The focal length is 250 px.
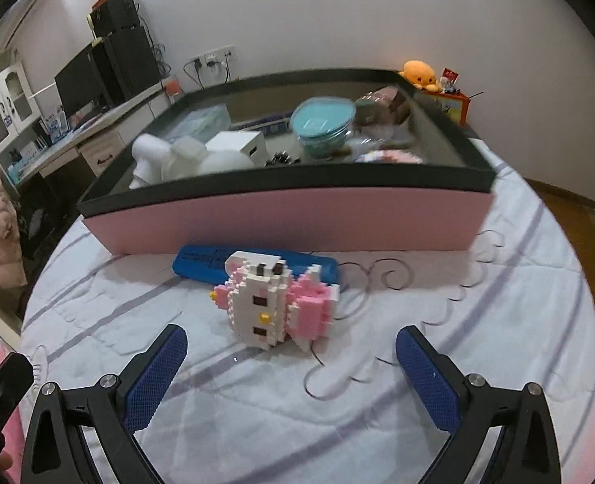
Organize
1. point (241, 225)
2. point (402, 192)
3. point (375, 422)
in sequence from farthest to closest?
point (241, 225) → point (402, 192) → point (375, 422)

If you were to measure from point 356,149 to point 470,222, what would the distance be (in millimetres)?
98

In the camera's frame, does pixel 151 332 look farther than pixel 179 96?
No

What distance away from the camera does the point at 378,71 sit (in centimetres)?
24.7

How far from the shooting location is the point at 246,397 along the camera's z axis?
10.0 cm

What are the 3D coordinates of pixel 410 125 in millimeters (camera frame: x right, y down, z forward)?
(116, -120, 218)

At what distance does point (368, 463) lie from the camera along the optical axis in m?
0.072

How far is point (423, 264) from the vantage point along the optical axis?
0.134 m

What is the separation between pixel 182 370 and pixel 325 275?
0.092 metres

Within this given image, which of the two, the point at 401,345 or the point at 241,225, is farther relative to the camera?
the point at 241,225

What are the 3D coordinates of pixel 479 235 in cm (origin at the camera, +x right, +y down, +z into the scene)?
(12.5, -0.7, 13.9)

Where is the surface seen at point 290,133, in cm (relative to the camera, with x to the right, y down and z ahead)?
(-0.7, -11.5, 25.0)

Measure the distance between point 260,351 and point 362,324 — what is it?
5.3 cm

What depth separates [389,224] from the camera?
0.419 feet

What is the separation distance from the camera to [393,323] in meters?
0.115

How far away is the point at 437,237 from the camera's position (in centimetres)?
13.0

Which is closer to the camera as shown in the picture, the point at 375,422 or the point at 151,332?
the point at 375,422

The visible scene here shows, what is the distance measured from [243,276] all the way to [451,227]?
0.115 m

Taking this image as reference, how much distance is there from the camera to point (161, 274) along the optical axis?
155 mm

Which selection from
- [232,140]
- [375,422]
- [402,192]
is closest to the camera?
[375,422]

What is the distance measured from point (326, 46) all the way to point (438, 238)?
1181mm

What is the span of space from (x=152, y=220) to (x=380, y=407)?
164 millimetres

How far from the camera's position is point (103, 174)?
164 mm
